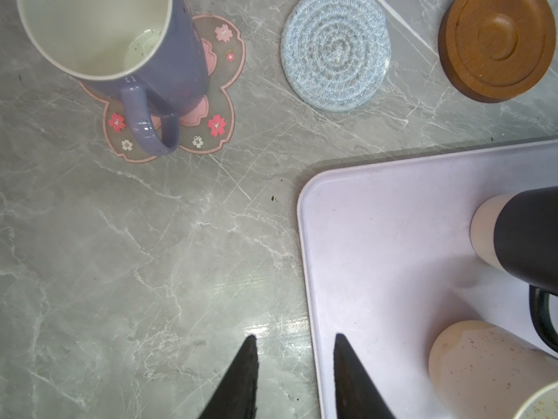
> What move in the gripper's own frame would carry the fingertips to the pink flower coaster at 217,123?
7.1cm left / 5.5cm up / 17.6cm forward
